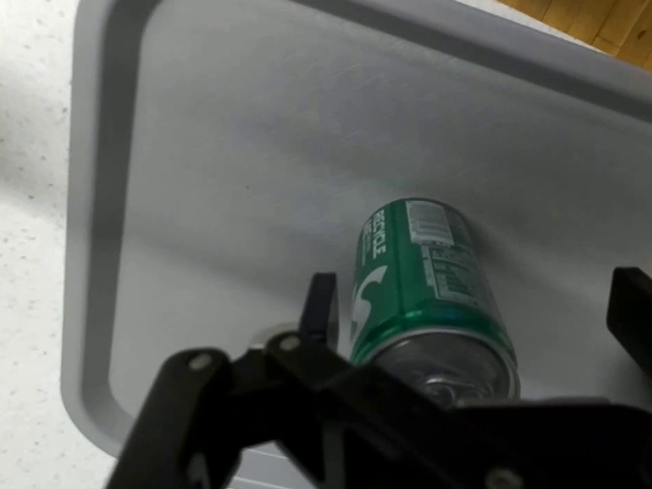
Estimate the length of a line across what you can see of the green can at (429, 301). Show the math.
True span: about 5.0 cm
Edge pixels: (351, 311), (491, 294)
Apparent span = sqrt((491 - 351)^2 + (311 - 294)^2) = 141 px
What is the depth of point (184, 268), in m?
0.265
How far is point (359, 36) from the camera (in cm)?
21.2
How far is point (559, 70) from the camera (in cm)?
20.3
